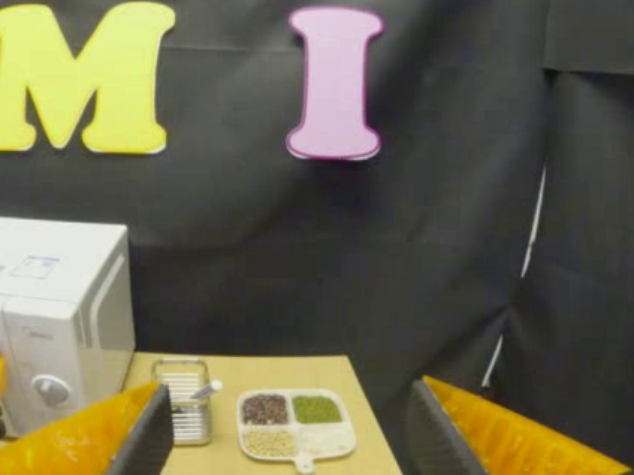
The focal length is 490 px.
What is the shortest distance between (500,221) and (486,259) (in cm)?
9.1

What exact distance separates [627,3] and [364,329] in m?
0.831

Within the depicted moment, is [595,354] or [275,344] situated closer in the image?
[595,354]

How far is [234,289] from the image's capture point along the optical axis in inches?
33.85

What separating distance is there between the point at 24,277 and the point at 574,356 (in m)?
0.860

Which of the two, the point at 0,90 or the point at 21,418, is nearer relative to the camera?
the point at 21,418

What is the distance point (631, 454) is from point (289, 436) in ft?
1.823

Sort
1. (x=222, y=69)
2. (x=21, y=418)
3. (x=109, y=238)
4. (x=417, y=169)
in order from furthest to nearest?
(x=417, y=169)
(x=222, y=69)
(x=109, y=238)
(x=21, y=418)

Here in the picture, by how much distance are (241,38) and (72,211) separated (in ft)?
1.481

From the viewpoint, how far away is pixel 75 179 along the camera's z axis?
2.447ft

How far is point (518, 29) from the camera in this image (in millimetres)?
754

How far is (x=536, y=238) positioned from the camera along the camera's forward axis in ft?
2.857

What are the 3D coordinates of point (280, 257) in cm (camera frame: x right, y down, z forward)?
(-6.5, 4.2, 85.4)

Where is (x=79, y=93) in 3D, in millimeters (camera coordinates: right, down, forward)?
(-400, -275, 702)

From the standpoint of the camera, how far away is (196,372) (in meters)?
0.618

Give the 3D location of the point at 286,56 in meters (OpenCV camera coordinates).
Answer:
(-0.047, -0.341, 0.737)

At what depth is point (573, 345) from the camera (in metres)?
0.750

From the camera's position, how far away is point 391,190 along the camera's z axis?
84.3 centimetres

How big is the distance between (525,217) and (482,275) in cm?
15.9

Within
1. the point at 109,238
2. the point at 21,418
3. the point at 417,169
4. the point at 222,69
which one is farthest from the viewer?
the point at 417,169

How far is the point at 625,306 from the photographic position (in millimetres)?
632

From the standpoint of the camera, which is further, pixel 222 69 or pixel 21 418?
pixel 222 69

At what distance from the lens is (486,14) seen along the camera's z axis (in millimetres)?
745
